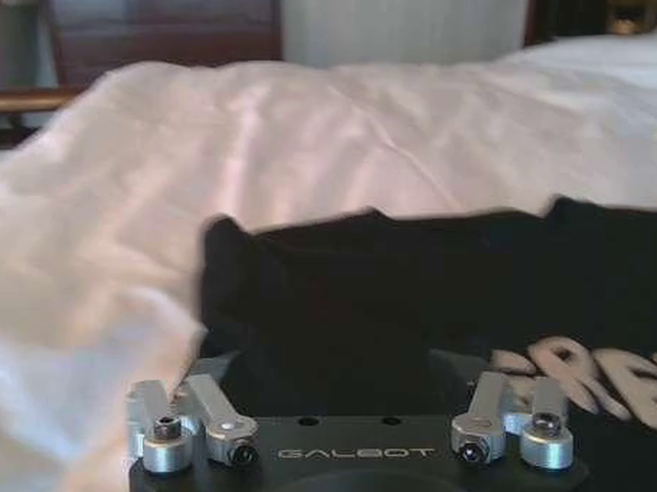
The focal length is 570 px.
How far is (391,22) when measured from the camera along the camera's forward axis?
3454 millimetres

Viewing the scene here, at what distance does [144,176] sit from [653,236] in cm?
47.2

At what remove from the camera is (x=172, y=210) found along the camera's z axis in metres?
0.51

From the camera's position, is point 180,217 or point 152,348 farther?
point 180,217

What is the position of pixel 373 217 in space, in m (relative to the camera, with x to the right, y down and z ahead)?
(0.037, -0.023, 0.467)

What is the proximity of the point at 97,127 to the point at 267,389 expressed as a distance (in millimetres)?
600

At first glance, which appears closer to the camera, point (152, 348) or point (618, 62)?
point (152, 348)

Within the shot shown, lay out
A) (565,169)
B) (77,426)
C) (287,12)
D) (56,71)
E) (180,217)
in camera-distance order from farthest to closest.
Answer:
1. (287,12)
2. (56,71)
3. (565,169)
4. (180,217)
5. (77,426)

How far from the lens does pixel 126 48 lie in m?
2.78

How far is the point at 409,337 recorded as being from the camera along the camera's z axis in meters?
0.32

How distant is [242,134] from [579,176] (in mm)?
419

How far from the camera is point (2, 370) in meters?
0.28

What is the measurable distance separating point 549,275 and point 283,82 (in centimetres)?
82.6

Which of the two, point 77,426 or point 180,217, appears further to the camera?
point 180,217

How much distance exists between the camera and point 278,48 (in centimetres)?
292.4

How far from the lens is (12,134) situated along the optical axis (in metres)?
3.10

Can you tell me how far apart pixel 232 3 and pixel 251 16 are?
0.360 feet

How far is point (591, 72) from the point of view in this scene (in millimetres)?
1260

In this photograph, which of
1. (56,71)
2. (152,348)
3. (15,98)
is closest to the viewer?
(152,348)

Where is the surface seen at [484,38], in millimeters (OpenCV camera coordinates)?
(985, -1315, 3595)

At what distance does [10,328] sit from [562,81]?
1.11 metres

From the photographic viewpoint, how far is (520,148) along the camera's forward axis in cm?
70.5

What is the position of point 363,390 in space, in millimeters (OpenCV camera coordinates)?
(17, 69, 272)
